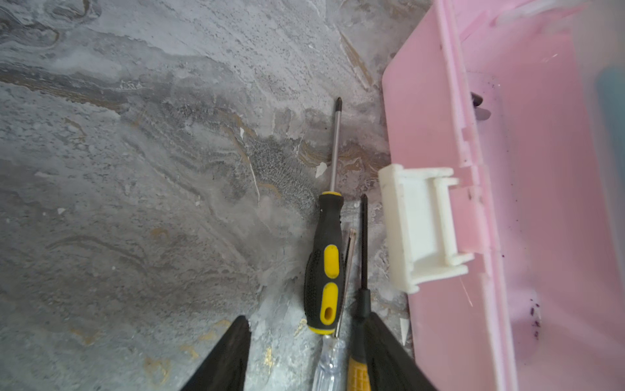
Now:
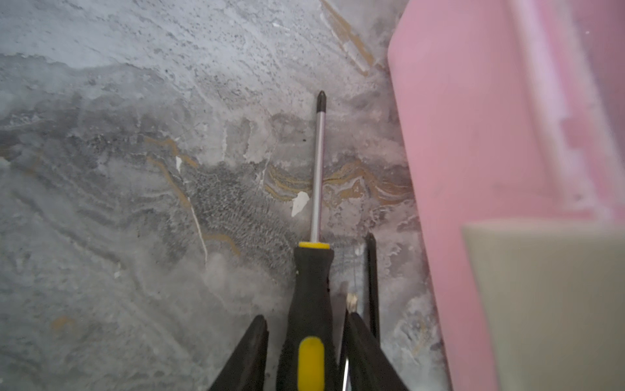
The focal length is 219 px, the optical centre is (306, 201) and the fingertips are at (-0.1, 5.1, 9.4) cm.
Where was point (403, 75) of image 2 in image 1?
[391, 95]
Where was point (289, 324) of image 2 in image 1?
[315, 242]
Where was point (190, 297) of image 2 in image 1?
[247, 223]
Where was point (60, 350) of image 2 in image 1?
[156, 250]
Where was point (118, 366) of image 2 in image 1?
[198, 264]
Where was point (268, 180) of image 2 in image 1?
[301, 152]
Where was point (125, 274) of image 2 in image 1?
[203, 203]
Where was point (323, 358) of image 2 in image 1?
[338, 257]
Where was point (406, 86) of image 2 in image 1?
[392, 103]
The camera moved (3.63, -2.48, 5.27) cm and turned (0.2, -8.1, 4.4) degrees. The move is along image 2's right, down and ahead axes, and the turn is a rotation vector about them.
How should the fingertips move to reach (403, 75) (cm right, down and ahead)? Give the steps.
Match in image 1: (391, 95)
Lens distortion: small
With the camera's turn undone = (391, 95) rotated by (-0.2, 8.1, -4.4) degrees = (420, 81)
Parallax in x = 420 − 403 = 17 px
Pixels from centre = 420 − 306 = 114 px
Depth = (focal length × move right − pixels from centre × move ahead) / parallax = (219 × 3.63 − 114 × 5.27) / 17 = (794.97 − 600.78) / 17 = 194.19 / 17 = 11.4 cm
Right of the camera ≈ 5.1 cm
Down from the camera ≈ -6.2 cm
Offset = (right, down, depth) − fingertips = (5.1, -6.2, 11.4) − (-0.1, 5.1, 9.4) = (5.2, -11.3, 2.0) cm
Would the fingertips close on that exact spot? no
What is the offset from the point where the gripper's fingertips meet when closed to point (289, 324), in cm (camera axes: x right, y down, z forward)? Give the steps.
Match in image 1: (315, 242)
Lens distortion: small
With the camera's turn undone = (315, 242) rotated by (-0.2, 8.1, -4.4) degrees = (350, 241)
Parallax in y = 241 − 324 = -83 px
Pixels from centre = 241 − 201 = 40 px
Depth = (focal length × move down − pixels from centre × move ahead) / parallax = (219 × (-2.48) − 40 × 5.27) / (-83) = (-543.12 − 210.8) / (-83) = -753.92 / (-83) = 9.1 cm
Right of the camera ≈ -0.7 cm
Down from the camera ≈ 4.8 cm
Offset = (right, down, depth) − fingertips = (-0.7, 4.8, 9.1) − (-0.1, 5.1, 9.4) = (-0.6, -0.3, -0.3) cm
Would the fingertips close on that exact spot? yes
